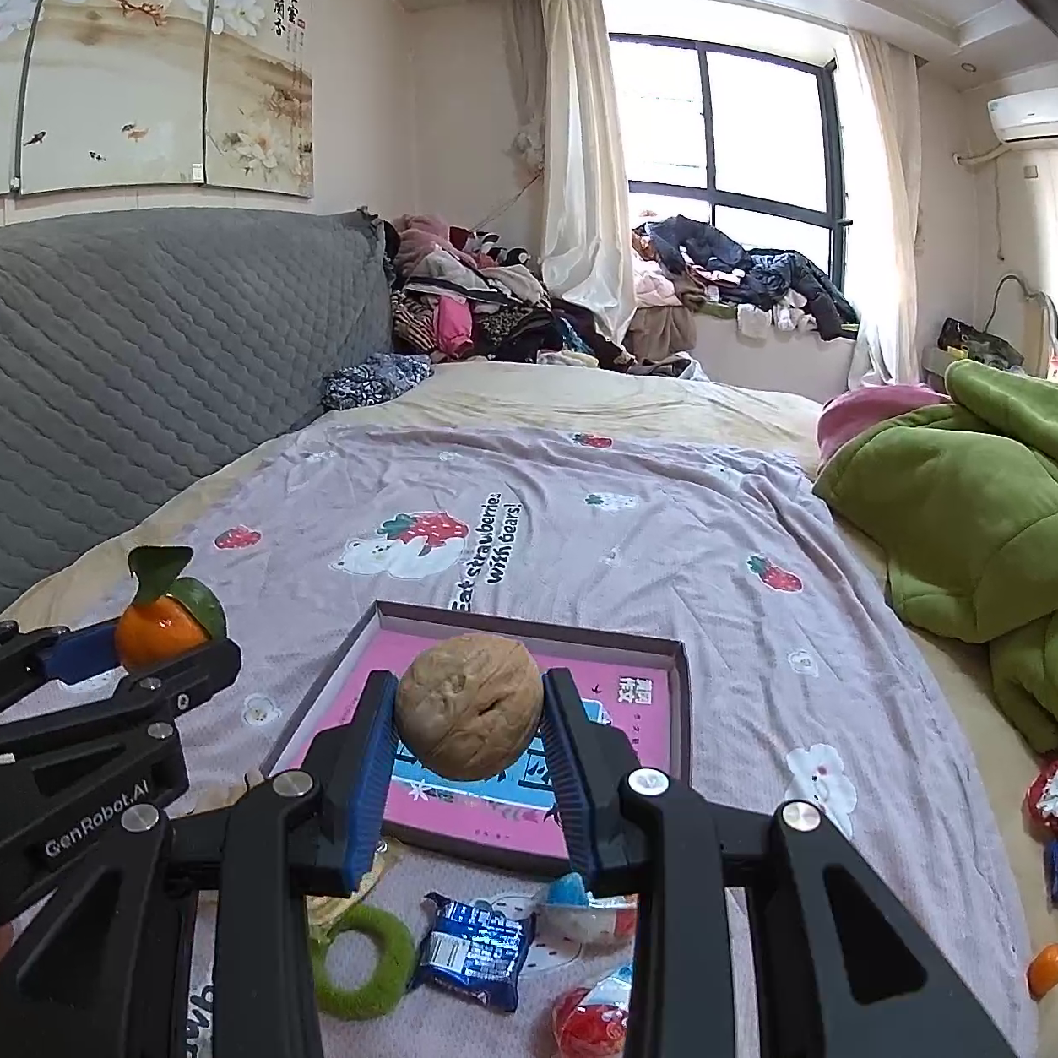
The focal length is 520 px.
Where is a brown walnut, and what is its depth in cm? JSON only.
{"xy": [468, 707], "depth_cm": 10.2}
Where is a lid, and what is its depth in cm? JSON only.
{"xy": [646, 720], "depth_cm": 39.3}
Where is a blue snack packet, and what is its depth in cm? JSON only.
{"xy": [472, 949], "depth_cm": 22.4}
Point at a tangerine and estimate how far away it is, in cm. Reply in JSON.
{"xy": [161, 626], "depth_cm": 15.2}
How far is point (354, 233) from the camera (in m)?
1.500
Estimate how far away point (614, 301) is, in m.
2.138
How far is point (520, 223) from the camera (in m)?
2.241
